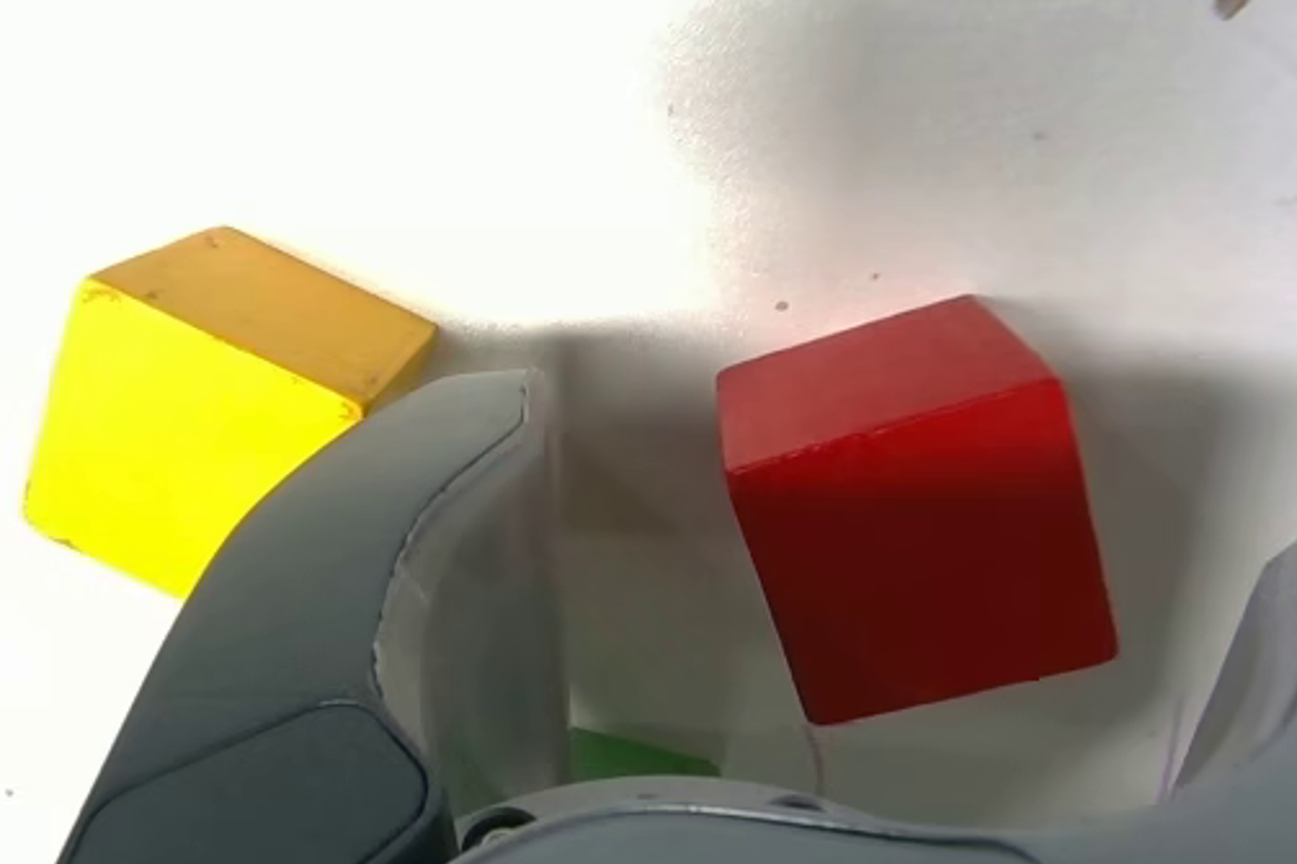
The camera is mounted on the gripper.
- width of the red cube at pixel (906, 555): 4 cm
- more distant: the yellow cube at pixel (210, 398) or the green cube at pixel (635, 751): the green cube
- depth to the red cube at pixel (906, 555): 13 cm
